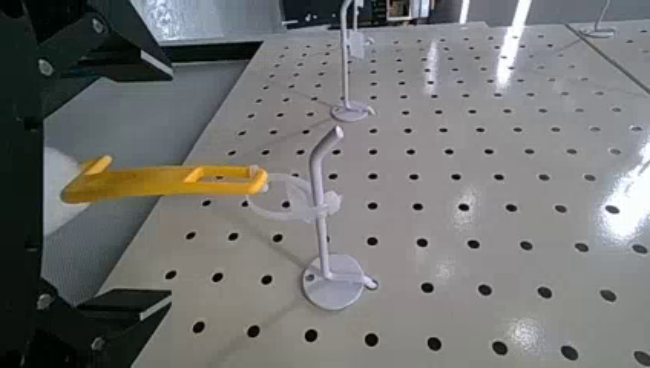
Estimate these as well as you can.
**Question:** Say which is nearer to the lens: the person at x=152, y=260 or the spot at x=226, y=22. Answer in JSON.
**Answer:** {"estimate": null}

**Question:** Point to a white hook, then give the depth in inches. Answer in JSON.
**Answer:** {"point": [321, 215], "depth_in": 5.3}

